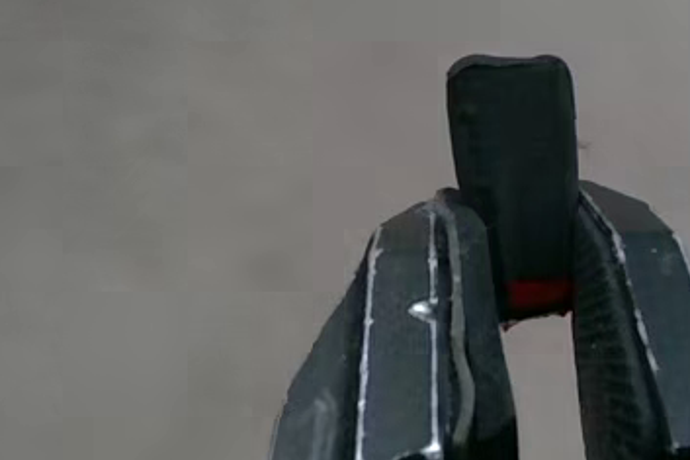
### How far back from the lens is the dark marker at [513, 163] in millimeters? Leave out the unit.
93

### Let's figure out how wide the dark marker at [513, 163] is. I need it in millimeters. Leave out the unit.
14

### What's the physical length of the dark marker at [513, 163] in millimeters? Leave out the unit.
31

